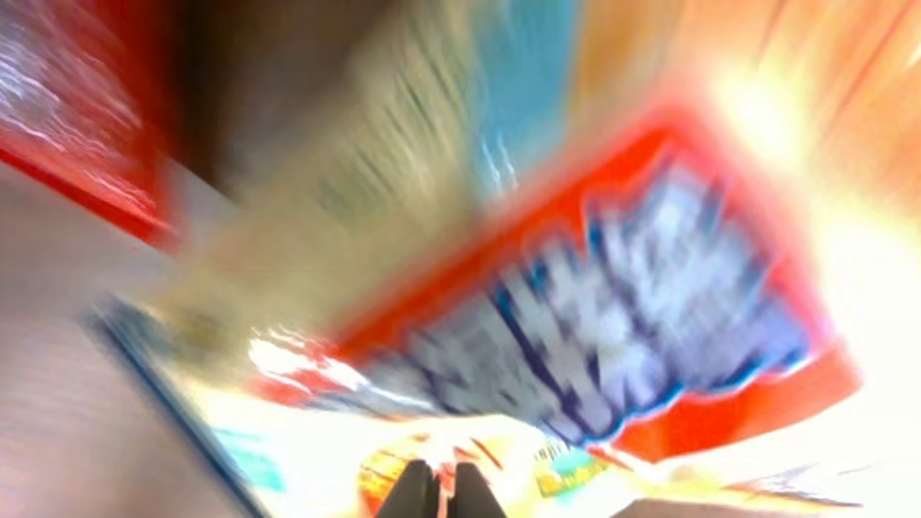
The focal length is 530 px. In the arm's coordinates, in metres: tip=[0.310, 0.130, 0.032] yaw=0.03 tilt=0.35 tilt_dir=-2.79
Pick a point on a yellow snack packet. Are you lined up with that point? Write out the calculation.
Yellow snack packet: at (539, 504)
Going straight down, the gripper lands at: (497, 352)
Error right in the picture ~ 0.014 m
Error up in the picture ~ -0.050 m
Picture right, in the arm's axes = (cos(yaw), sin(yaw)) = (cos(0.03), sin(0.03)) = (1.000, 0.030)
Picture up, in the arm's axes = (-sin(yaw), cos(yaw)) = (-0.030, 1.000)
Move = error right * picture right + error up * picture up = 0.014 * (1.000, 0.030) + (-0.050) * (-0.030, 1.000) = (0.015, -0.050) m
Goal = tip + move = (0.310, 0.130) + (0.015, -0.050) = (0.325, 0.080) m
Length of the move = sqrt(0.015**2 + (-0.050)**2) = 0.052 m
Lined up (within 0.02 m)? 0.052 >= 0.02, so no
